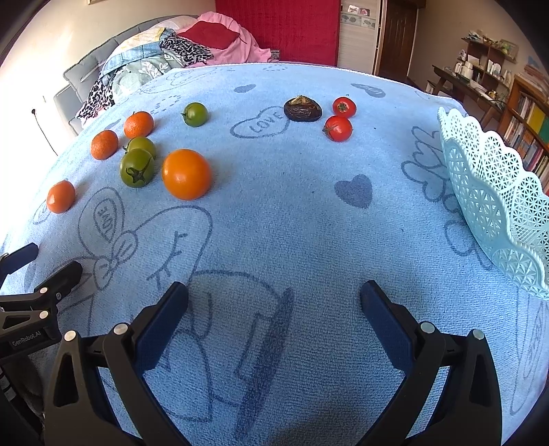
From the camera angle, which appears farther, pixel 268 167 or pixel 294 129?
pixel 294 129

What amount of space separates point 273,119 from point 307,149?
6.7 centimetres

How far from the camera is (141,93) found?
0.329m

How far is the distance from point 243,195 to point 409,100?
1.172 feet

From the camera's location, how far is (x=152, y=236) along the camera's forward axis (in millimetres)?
133

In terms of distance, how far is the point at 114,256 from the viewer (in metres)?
0.124

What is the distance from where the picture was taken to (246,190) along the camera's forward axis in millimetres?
153

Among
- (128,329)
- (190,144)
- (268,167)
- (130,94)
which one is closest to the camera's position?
(128,329)

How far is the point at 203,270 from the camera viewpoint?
11.9cm

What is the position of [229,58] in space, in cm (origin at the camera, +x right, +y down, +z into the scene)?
(-30.0, -116.6, 111.6)

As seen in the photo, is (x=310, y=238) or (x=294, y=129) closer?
(x=310, y=238)

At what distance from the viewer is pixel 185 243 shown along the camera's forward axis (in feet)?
0.425

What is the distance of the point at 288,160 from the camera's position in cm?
17.2

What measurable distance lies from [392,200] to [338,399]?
0.461ft

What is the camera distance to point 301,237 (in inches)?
5.11

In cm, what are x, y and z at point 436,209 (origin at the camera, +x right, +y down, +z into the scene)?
(13.7, -1.3, 13.6)

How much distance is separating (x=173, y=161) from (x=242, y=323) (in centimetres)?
11.5

